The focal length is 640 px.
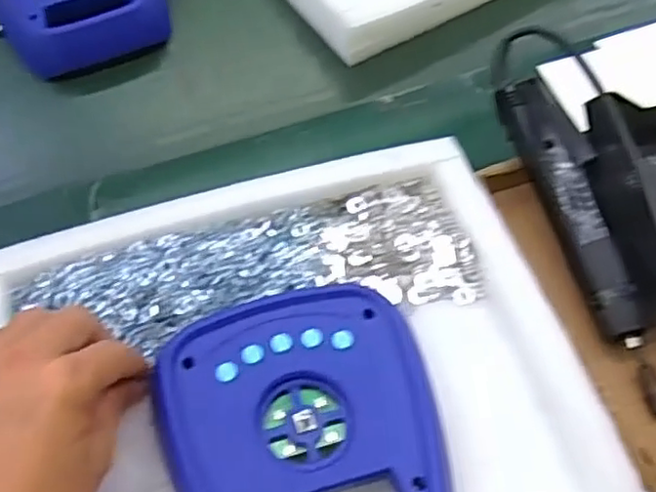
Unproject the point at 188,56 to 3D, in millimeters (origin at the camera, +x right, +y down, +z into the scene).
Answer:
(-132, -180, 597)

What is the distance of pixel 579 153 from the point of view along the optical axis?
0.470m

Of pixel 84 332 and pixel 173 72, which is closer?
pixel 84 332

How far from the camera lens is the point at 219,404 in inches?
14.24

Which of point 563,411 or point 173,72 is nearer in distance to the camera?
point 563,411

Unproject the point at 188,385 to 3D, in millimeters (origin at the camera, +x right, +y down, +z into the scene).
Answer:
(-80, 80, 365)

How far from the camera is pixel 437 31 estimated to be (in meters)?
0.635

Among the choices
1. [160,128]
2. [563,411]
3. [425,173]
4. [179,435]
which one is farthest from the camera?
[160,128]

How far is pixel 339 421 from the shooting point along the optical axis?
375 millimetres

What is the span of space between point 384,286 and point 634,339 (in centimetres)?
16.3

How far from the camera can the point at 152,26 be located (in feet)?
1.918

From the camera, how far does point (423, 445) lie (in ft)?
1.180

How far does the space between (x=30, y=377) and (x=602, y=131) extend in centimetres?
41.5

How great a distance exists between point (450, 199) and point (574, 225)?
85 millimetres

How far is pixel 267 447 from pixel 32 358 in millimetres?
136

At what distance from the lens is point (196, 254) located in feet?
1.435

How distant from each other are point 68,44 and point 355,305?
1.196 ft

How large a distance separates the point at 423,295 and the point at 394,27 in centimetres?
26.6

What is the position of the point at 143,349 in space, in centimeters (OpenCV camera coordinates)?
(-12.1, 6.8, 41.2)

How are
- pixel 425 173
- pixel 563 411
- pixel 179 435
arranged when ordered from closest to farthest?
pixel 179 435 → pixel 563 411 → pixel 425 173

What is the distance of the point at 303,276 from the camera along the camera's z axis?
0.445 meters

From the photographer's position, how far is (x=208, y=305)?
1.392 ft

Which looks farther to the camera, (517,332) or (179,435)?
(517,332)
